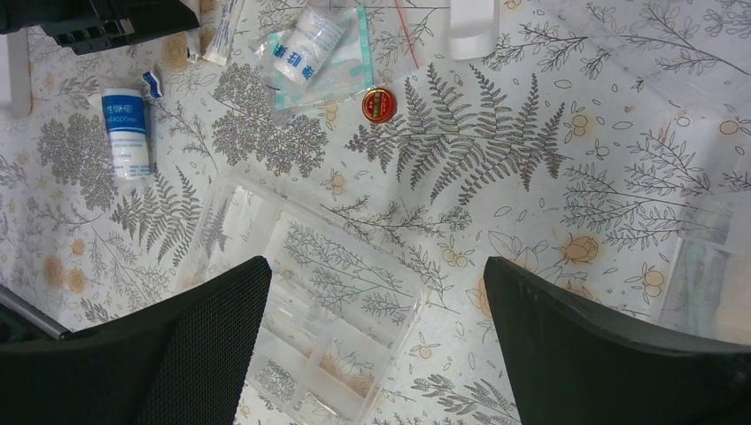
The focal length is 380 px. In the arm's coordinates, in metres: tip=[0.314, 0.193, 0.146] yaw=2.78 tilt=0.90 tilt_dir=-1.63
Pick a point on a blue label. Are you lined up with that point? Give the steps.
Blue label: at (120, 105)
Where the gripper would land, going straight down: (448, 236)
Gap right in the picture ≈ -0.294 m
Gap up in the picture ≈ 0.118 m
Picture right, in the arm's axes = (cos(yaw), sin(yaw)) = (cos(2.78), sin(2.78)) = (-0.935, 0.354)
Picture up, in the arm's axes = (-sin(yaw), cos(yaw)) = (-0.354, -0.935)
Move = gap right × picture right + gap up × picture up = -0.294 × (-0.935, 0.354) + 0.118 × (-0.354, -0.935) = (0.233, -0.214) m
New position = tip + move = (0.314, 0.193) + (0.233, -0.214) = (0.547, -0.021) m
Distance to move = √(0.233² + (-0.214)²) = 0.316 m
Lined up (within 0.02 m)? 0.316 ≥ 0.02, so no
